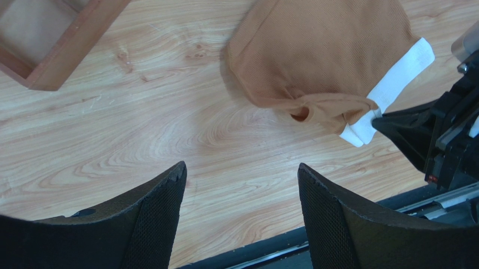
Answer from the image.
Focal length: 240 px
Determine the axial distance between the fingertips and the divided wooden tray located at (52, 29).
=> The divided wooden tray located at (52, 29): 0.187 metres.
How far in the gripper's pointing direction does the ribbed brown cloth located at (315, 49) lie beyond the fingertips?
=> Something like 0.217 metres.
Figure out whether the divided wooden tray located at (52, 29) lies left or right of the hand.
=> Easy: left.
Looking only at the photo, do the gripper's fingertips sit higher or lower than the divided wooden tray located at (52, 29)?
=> The gripper's fingertips are lower in the photo.
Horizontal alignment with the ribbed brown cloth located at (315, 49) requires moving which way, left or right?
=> From what I can see, right.
